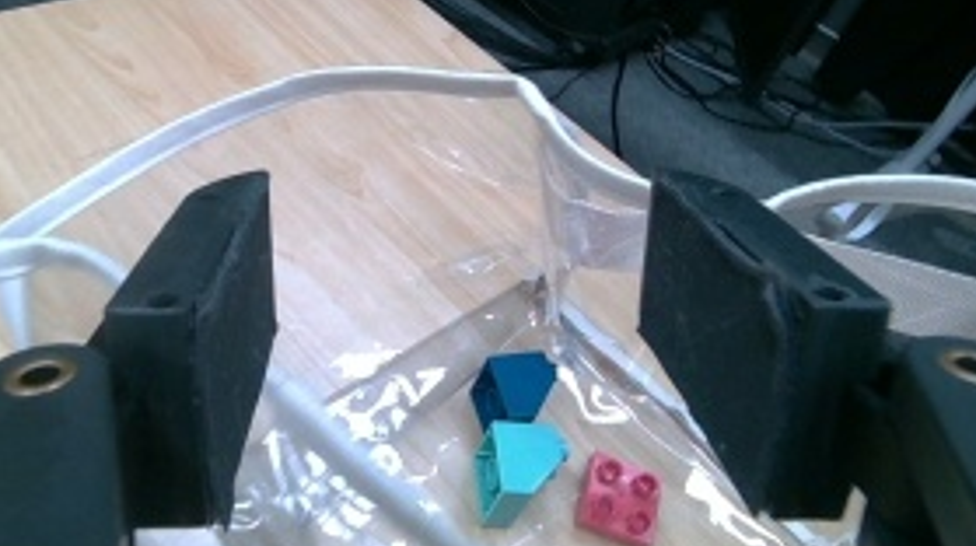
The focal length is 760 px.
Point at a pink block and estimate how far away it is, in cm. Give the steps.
Location: (617, 495)
Edges: (583, 490), (657, 513)
Size in pixels = sqrt((657 - 583)^2 + (513 - 490)^2) = 77 px
Actual size: about 3.3 cm
Depth = focal length * actual size / size in pixels = 760 * 3.3 / 77 = 32.6 cm
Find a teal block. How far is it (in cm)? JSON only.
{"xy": [515, 467], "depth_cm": 30.6}
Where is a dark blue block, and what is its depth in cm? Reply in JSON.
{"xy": [515, 386], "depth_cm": 33.5}
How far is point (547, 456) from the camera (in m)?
0.313
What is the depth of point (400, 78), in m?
0.259
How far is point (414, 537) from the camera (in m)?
0.127
